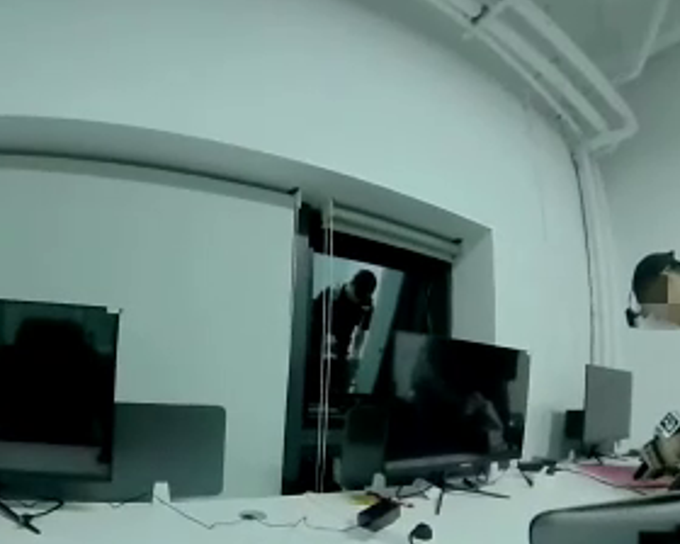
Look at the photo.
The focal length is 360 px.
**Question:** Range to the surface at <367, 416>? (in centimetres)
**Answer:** 101 cm

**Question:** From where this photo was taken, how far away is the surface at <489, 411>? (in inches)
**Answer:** 42 in

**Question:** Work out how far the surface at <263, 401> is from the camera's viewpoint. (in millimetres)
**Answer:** 1091 mm

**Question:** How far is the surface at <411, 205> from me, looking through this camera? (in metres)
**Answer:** 1.49 m

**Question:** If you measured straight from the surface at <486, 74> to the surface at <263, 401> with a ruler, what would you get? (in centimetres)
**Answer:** 216 cm

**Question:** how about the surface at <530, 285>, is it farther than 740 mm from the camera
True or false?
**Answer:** true

